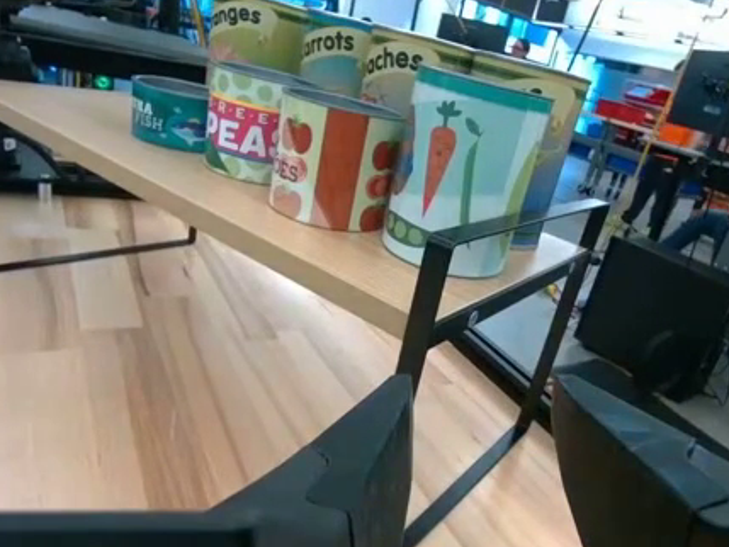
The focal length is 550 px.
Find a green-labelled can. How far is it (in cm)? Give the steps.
Location: (259, 24)
Opposite edges: (212, 25), (303, 37)
Span in pixels = sqrt((303 - 212)^2 + (37 - 25)^2) = 92 px
Real span: about 6.1 cm
Depth = focal length * real span / span in pixels = 550 * 6.1 / 92 = 36.5 cm
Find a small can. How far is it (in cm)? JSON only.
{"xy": [337, 39], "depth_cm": 32.9}
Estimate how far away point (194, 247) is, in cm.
57.5
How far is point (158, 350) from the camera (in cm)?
39.1
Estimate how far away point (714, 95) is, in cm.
238.6
